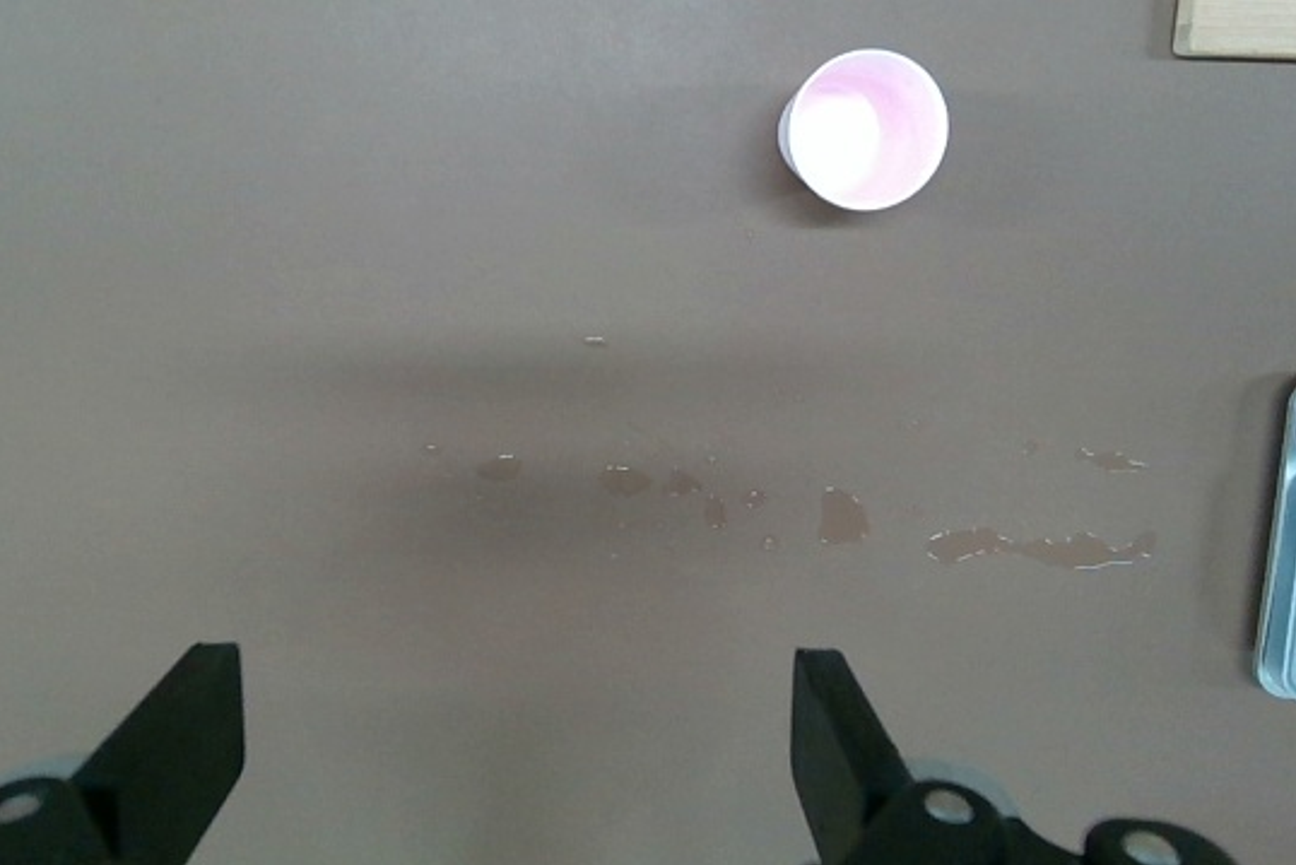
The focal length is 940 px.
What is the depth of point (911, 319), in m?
0.545
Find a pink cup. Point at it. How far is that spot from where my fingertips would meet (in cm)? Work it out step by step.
Where the fingertips would meet: at (522, 669), depth ≈ 16.4 cm
Pink cup: at (863, 128), depth ≈ 51.2 cm
Ahead = object depth - fingertip depth = 51.2 - 16.4 = 34.8 cm
Right of the fingertips ≈ 16.6 cm
Down from the fingertips ≈ -16.5 cm
Straight-line distance = sqrt(ahead^2 + right^2 + down^2) = sqrt(34.8^2 + 16.6^2 + (-16.5)^2) = 41.9 cm
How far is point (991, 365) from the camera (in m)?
0.550
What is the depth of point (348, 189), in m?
0.532
